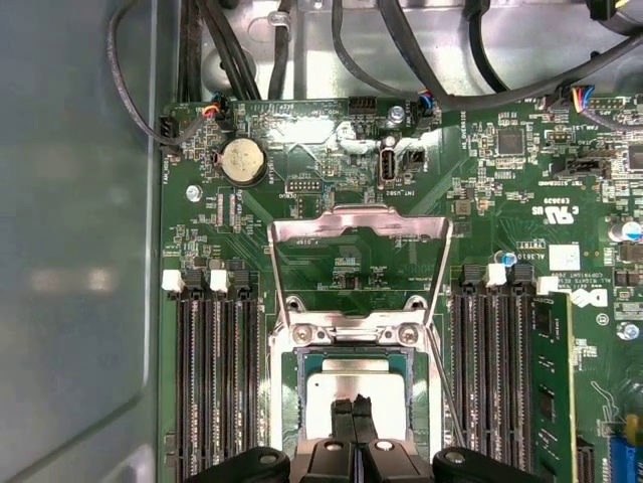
Question: How far does pixel (592, 352) lie from the point of view of this shot? Use a full sentence.
Answer: The estimated depth of pixel (592, 352) from the camera is 175 mm.

Question: Going by depth from the camera, is pixel (328, 295) the nearer one relative to pixel (35, 368)? Write 1 for yes and 0 for no.
Answer: 0

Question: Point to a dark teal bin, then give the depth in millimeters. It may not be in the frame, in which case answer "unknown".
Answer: unknown

